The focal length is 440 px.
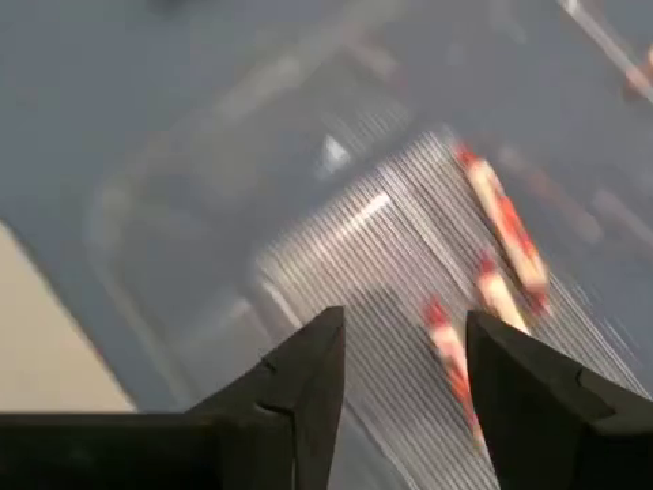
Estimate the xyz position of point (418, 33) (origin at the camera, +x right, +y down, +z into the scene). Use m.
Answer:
(0.050, -0.114, 0.234)

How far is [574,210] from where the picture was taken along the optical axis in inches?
8.36

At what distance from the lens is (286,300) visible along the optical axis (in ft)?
0.720

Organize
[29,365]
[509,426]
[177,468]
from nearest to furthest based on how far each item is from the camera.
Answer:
[177,468], [509,426], [29,365]

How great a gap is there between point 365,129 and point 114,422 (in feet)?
0.686

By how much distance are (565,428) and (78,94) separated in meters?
0.270

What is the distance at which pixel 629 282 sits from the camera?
0.671ft

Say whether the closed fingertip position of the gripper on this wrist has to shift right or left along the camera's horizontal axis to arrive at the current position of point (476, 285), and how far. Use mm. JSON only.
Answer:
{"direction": "right", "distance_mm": 53}

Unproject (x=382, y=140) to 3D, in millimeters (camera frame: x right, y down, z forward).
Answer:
(30, -54, 227)

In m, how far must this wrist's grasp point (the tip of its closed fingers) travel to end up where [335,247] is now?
0.116

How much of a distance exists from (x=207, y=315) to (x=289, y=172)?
82 mm

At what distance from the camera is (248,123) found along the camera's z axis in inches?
9.25

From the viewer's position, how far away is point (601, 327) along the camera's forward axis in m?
0.203

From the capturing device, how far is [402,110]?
228 mm

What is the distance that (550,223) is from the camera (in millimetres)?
212

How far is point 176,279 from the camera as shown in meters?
0.227

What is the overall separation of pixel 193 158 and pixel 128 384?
11.6 cm

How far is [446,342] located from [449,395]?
0.027 meters

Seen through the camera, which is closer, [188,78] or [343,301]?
[343,301]

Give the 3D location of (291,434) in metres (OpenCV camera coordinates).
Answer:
(-0.004, 0.025, 0.058)

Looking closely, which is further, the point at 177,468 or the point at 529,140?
the point at 529,140

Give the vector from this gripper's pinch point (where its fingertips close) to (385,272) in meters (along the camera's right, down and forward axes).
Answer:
(0.009, -0.005, 0.109)

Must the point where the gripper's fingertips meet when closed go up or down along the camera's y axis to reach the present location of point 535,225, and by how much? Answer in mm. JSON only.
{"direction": "up", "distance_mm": 29}

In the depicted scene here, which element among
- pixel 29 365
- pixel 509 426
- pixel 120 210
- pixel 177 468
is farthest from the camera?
pixel 120 210

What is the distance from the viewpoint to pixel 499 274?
206mm

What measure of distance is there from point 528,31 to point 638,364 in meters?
0.180
